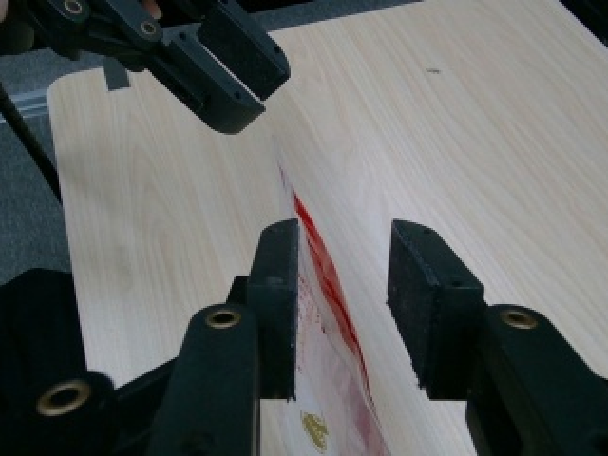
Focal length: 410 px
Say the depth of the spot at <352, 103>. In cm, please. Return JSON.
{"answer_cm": 40.6}

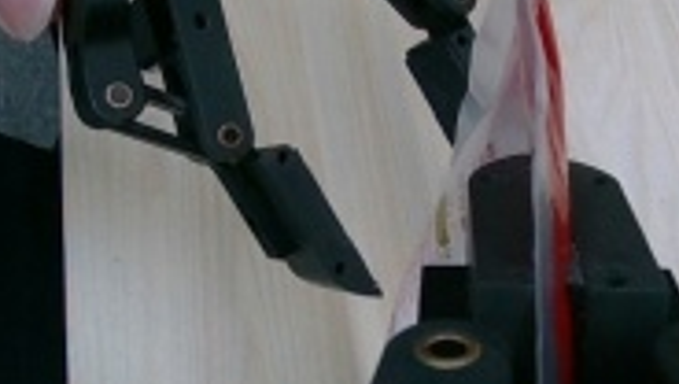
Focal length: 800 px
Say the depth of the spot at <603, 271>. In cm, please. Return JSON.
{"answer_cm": 7.9}

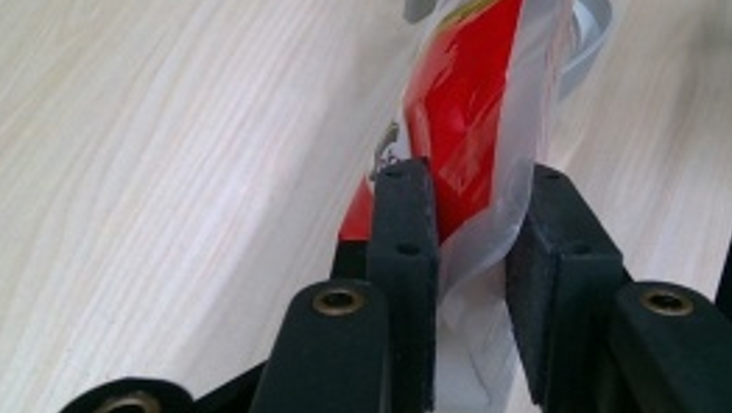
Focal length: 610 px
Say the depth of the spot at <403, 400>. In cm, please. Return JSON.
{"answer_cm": 8.8}

